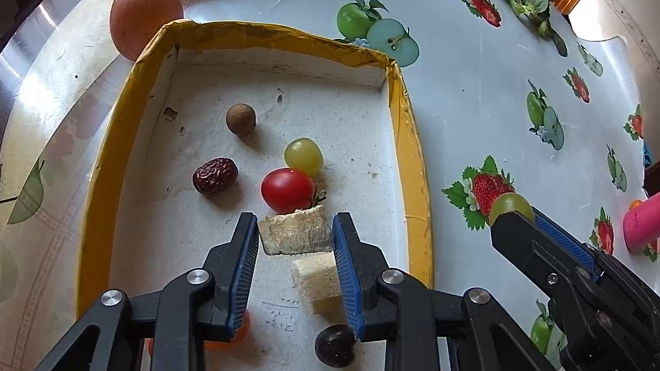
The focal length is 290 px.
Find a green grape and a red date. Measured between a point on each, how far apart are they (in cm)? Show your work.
Green grape: pixel (303, 155), depth ~ 19.0 cm
Red date: pixel (215, 176), depth ~ 17.7 cm
Difference across the image ~ 5.6 cm
Depth difference = 19.0 - 17.7 = 1.3 cm
Distance = sqrt(difference across the image**2 + depth difference**2) = sqrt(5.6**2 + 1.3**2) = 5.7 cm
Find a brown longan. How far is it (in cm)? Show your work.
Position in the image: (241, 119)
Opposite edges: (241, 103), (241, 137)
Size in the image = 137 - 103 = 34 px
Real size ~ 2.4 cm
Distance = focal length * real size / size in the image = 290 * 2.4 / 34 = 20.5 cm
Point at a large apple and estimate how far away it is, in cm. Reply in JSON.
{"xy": [145, 17], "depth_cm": 19.7}
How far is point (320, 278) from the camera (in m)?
0.145
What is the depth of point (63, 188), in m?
0.167
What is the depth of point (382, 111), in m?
0.238
